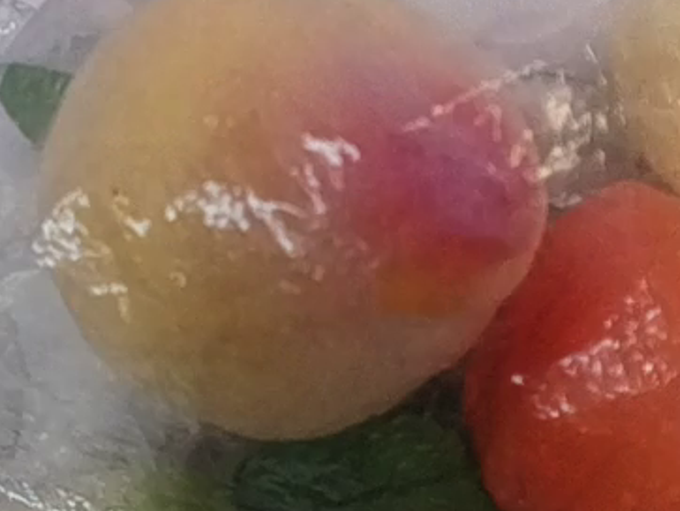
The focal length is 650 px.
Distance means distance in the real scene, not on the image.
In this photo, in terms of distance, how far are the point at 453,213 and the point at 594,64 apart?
9.3 cm

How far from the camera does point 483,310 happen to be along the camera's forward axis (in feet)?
0.335

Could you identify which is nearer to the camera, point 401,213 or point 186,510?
point 401,213

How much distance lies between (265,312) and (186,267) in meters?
0.013

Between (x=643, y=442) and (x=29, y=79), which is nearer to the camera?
(x=643, y=442)

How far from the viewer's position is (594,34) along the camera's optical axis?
0.161 m

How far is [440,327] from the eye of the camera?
3.94 inches

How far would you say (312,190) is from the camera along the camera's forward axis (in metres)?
0.090

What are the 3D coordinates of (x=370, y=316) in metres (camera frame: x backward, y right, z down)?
(-0.096, 0.005, 0.009)

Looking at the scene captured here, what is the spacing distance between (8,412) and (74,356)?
2.2 cm

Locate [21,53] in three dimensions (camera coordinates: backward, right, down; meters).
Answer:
(-0.155, -0.085, -0.056)

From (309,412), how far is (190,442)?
0.049 m

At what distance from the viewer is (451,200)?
9.7 cm

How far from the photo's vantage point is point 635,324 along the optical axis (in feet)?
0.321

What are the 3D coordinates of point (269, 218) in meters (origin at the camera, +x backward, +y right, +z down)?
(-0.089, -0.010, -0.005)

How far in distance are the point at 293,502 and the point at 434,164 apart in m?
0.079

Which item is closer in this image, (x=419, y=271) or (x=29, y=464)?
(x=419, y=271)

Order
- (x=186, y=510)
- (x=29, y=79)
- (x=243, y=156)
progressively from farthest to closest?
(x=29, y=79), (x=186, y=510), (x=243, y=156)

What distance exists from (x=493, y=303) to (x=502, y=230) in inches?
0.47

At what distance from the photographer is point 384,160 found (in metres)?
0.094

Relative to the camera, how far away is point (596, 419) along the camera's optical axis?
9.5 centimetres

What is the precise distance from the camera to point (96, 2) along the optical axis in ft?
0.518

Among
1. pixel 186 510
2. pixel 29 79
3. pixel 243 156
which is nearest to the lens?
pixel 243 156
